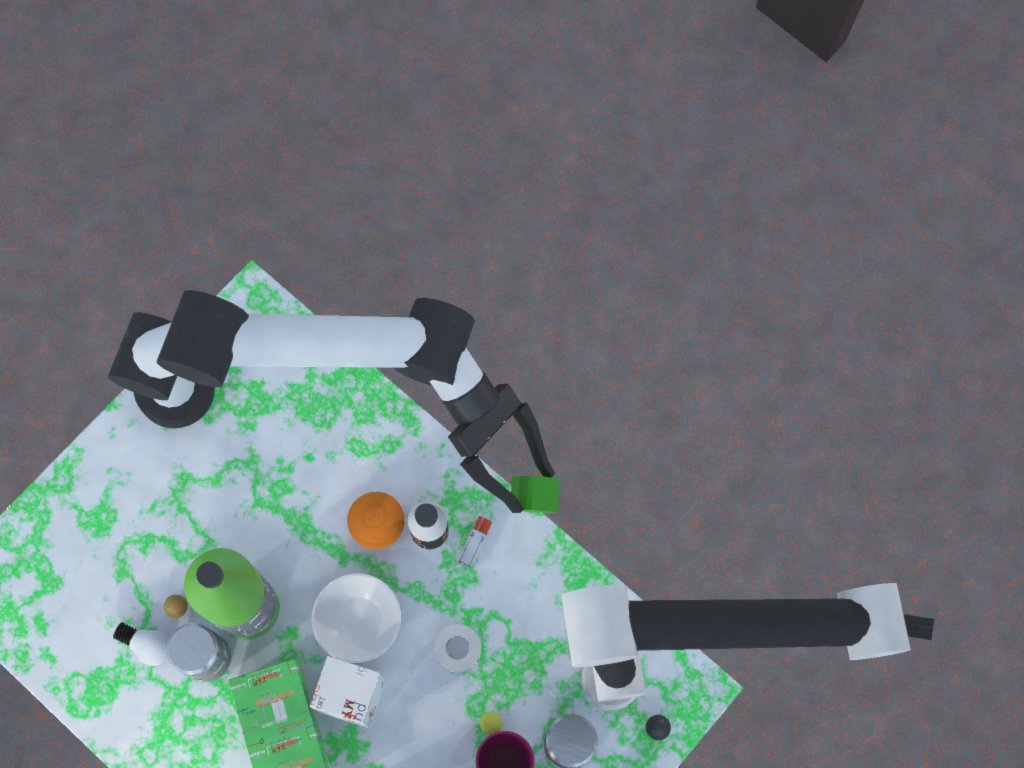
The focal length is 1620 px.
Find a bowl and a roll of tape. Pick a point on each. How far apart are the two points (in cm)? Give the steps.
Bowl: at (356, 618), depth ≈ 221.0 cm
Roll of tape: at (452, 634), depth ≈ 219.1 cm
Offset across the image ≈ 13.3 cm
Depth offset = 221.0 − 219.1 = 1.9 cm
Total distance = √(offset across the image² + depth offset²) = √(13.3² + 1.9²) = 13.4 cm
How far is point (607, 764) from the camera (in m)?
2.167
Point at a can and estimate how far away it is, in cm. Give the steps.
Position in the image: (198, 652)
Edge pixels: (187, 675), (210, 630)
Apparent size = √((210 − 187)² + (675 − 630)²) = 51 px
Physical size ≈ 6.4 cm
Depth = focal length × physical size / apparent size = 1620 × 6.4 / 51 = 203.3 cm
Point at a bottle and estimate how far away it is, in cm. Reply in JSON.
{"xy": [428, 525], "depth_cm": 211.0}
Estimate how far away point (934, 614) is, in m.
3.133
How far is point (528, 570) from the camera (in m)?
2.234
